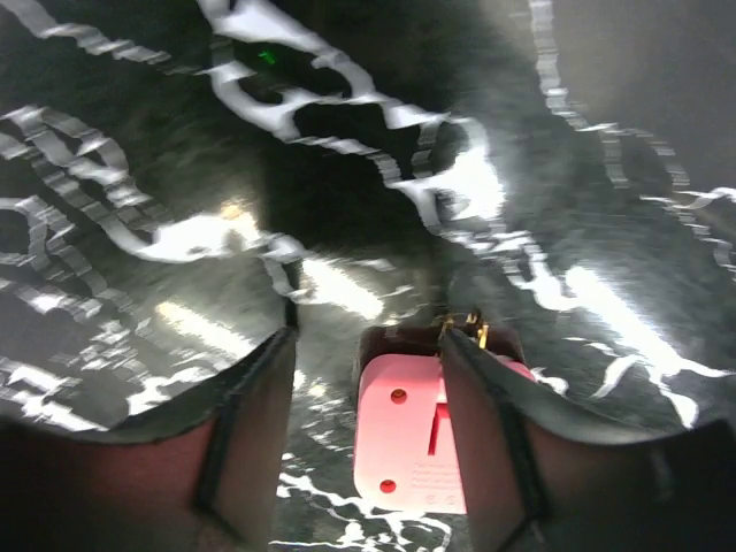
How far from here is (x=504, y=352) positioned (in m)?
0.164

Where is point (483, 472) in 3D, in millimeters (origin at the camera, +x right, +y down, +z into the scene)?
(23, 40, 93)

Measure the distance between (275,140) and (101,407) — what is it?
5.02 inches

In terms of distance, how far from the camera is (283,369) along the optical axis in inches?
4.96

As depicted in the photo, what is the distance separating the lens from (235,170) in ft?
0.407

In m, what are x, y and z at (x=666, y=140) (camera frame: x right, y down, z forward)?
(0.082, -0.039, 0.124)

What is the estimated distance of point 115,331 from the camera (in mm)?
152

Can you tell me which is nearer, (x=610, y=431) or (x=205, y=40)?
(x=610, y=431)

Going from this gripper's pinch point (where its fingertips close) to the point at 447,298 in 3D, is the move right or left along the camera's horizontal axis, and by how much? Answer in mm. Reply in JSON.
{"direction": "right", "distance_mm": 27}

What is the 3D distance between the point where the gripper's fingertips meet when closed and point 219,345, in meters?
0.053

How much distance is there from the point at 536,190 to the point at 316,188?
0.208 ft

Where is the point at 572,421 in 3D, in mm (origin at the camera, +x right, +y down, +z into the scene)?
(33, 23, 74)

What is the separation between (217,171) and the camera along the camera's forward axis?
12.4 centimetres

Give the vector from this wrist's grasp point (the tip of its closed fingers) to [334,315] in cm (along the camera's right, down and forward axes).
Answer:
(-1.1, -0.8, 0.3)

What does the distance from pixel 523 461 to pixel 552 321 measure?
9.9 cm

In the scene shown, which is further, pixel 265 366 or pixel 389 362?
pixel 389 362

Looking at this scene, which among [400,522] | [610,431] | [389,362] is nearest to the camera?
[610,431]

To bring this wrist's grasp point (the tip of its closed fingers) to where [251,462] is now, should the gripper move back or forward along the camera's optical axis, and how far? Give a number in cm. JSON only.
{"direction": "back", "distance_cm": 5.5}

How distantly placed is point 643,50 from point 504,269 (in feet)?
0.225

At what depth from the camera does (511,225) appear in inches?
5.38

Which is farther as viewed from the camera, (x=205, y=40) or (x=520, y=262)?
(x=520, y=262)

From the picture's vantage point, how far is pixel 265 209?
0.429 ft

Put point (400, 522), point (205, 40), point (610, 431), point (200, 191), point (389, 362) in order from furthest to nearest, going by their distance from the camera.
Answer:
point (400, 522)
point (389, 362)
point (200, 191)
point (205, 40)
point (610, 431)

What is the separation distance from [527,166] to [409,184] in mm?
33

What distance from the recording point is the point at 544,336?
0.528 ft

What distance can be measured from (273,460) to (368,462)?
0.052 metres

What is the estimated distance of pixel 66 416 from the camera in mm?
174
